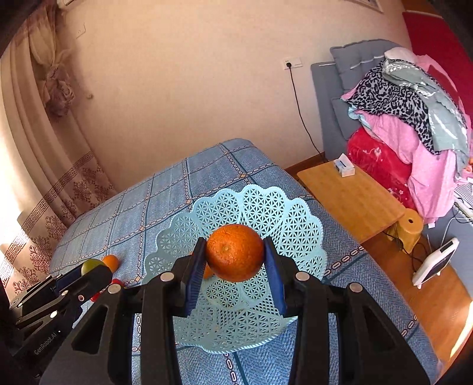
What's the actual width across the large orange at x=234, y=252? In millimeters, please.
35 mm.
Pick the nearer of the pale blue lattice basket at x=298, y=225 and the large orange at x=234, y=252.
The large orange.
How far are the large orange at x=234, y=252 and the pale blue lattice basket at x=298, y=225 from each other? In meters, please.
0.121 m.
